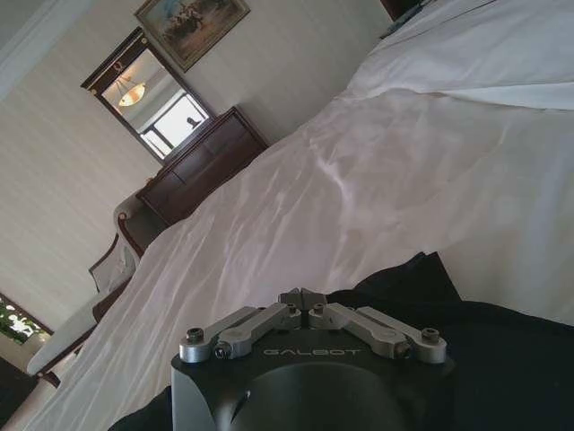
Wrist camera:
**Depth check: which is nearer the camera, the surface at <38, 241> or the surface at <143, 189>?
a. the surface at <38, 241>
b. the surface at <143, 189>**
b

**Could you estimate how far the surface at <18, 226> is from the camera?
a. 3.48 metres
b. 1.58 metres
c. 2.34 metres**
a

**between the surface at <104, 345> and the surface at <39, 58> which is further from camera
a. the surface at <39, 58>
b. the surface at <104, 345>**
a

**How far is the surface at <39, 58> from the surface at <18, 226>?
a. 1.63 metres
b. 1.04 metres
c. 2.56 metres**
a

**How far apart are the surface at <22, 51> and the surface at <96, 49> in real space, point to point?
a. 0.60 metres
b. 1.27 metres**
a

